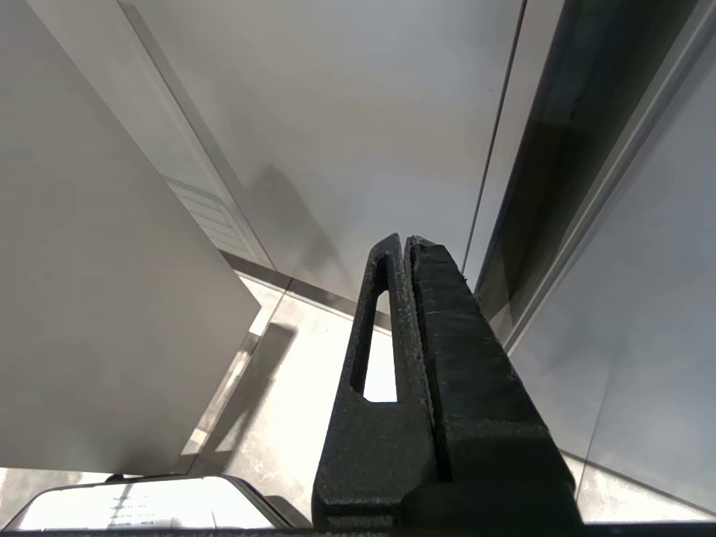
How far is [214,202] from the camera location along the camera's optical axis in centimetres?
67.6

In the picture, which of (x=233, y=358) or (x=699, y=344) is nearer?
(x=699, y=344)

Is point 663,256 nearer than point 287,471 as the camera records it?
Yes

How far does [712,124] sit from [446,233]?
1.053 feet

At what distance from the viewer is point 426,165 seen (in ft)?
1.324

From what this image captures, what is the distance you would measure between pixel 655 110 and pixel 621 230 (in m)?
0.071

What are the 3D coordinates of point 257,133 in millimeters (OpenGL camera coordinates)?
(-98, 132, -470)

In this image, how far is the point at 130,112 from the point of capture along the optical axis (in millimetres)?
542

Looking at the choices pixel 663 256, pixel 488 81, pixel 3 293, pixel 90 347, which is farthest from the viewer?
pixel 90 347

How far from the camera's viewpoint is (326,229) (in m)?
0.596

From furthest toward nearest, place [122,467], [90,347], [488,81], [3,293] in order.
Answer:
[122,467] > [90,347] > [3,293] > [488,81]

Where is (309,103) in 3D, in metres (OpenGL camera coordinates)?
(-0.040, 0.136, -0.397)

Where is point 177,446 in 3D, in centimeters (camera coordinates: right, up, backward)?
(-27.0, -26.7, -72.1)

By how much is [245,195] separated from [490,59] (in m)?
0.394

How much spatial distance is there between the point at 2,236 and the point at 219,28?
225 mm

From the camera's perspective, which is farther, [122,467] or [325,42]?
[122,467]

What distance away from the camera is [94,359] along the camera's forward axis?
0.490 m

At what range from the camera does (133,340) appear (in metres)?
0.537

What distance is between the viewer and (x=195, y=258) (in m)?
0.597

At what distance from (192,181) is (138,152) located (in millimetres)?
188

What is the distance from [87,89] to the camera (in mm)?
383

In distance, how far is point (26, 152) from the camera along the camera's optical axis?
1.169 ft

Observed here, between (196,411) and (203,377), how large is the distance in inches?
2.45
